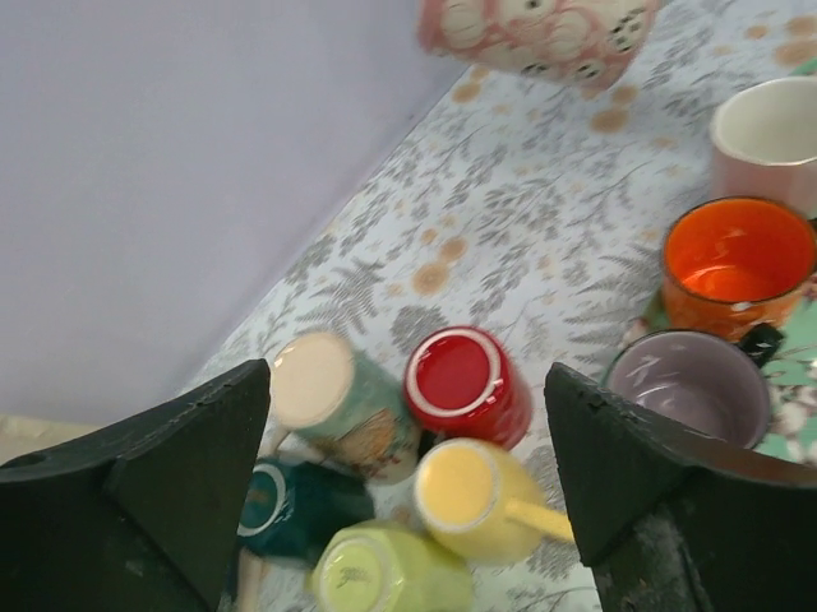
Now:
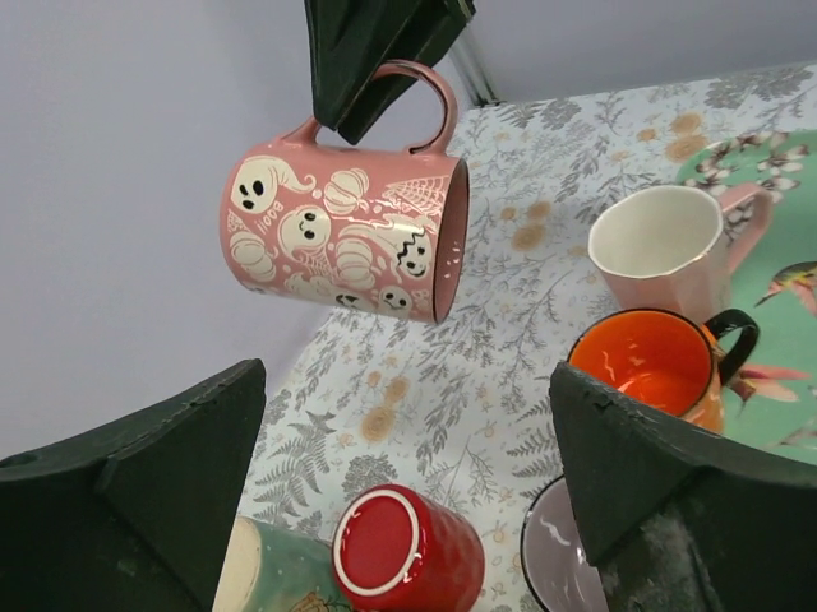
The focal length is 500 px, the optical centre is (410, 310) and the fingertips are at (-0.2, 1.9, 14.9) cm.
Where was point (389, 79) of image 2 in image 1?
out of view
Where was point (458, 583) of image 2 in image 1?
[515, 420]
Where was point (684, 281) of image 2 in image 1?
[804, 175]
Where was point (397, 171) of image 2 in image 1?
out of view
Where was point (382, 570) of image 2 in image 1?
[458, 395]
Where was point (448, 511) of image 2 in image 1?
[509, 361]
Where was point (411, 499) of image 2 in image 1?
[489, 339]
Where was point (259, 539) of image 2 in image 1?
[350, 353]
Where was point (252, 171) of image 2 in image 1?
out of view
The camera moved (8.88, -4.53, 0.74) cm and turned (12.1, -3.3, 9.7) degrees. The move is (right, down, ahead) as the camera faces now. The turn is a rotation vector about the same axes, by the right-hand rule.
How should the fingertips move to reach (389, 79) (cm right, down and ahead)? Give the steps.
Same point in image 1: out of view, so can't triangulate
Depth ≈ 24.6 cm
Right of the camera = (x − centre x) × depth ÷ focal length = (389 − 410) × 24.6 ÷ 500 = -1.0 cm
Down from the camera = (y − centre y) × depth ÷ focal length = (79 − 310) × 24.6 ÷ 500 = -11.4 cm
From the fingertips = (right, down, depth) − fingertips = (-1.0, -11.4, 24.6) − (-0.2, 1.9, 14.9) = (-0.8, -13.3, 9.7) cm
Between the fingers? no
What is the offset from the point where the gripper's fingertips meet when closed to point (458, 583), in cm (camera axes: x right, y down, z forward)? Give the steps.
Same point in image 1: (515, 420)
Lens distortion: small
Without the rotation = (515, 420) rotated by (-12.1, 3.3, -9.7) degrees = (582, 516)
Disparity in x = 582 − 458 = 124 px
Pixels from centre = 582 − 410 = 172 px
Depth = (focal length × move right − pixels from centre × move ahead) ÷ disparity = (500 × 8.88 − 172 × 0.74) ÷ 124 = (4440 − 127.28) ÷ 124 = 4312.72 ÷ 124 = 34.8 cm
Right of the camera ≈ 3.4 cm
Down from the camera ≈ 19.2 cm
From the fingertips = (right, down, depth) − fingertips = (3.4, 19.2, 34.8) − (-0.2, 1.9, 14.9) = (3.6, 17.3, 19.9) cm
Between the fingers? no
